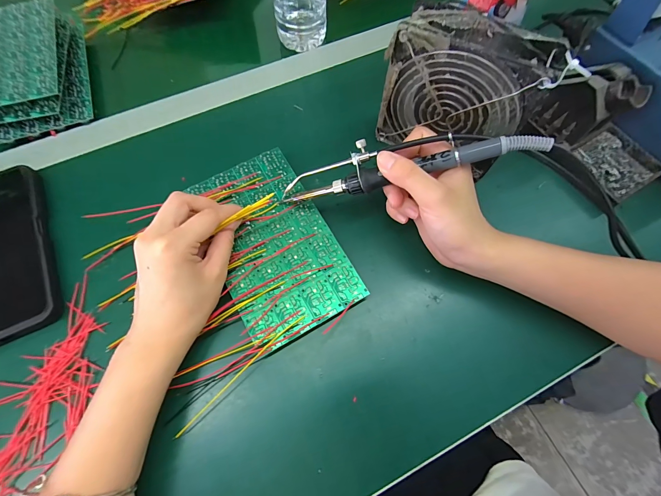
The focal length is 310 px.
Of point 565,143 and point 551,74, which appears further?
point 565,143

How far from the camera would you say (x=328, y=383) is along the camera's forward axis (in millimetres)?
247

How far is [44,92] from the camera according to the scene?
0.317 m

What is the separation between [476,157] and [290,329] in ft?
0.648

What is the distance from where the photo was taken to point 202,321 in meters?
0.237

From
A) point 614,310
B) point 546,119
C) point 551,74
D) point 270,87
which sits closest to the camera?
point 551,74

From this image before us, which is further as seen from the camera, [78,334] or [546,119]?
[546,119]

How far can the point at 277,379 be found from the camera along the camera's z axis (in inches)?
9.84

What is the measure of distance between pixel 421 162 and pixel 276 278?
151mm

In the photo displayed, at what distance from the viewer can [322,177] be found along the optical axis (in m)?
0.317

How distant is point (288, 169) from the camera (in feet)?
1.000

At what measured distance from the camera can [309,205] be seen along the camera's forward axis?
0.956 feet

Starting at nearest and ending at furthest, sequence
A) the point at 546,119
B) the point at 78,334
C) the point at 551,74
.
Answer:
the point at 551,74 < the point at 78,334 < the point at 546,119

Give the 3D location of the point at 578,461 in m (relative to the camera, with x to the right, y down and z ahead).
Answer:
(0.709, 0.612, 0.880)

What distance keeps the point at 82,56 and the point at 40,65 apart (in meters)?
0.060

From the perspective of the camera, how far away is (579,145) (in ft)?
1.054

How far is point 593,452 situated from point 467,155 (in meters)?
1.133

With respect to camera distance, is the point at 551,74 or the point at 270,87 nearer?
the point at 551,74

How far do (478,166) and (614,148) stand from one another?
0.159 m

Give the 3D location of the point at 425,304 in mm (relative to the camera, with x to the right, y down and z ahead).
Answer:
(83, 50, 271)

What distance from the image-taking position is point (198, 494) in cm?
22.1

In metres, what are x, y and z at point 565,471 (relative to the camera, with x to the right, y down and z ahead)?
(0.660, 0.630, 0.864)

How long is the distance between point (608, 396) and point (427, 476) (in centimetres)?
83.3
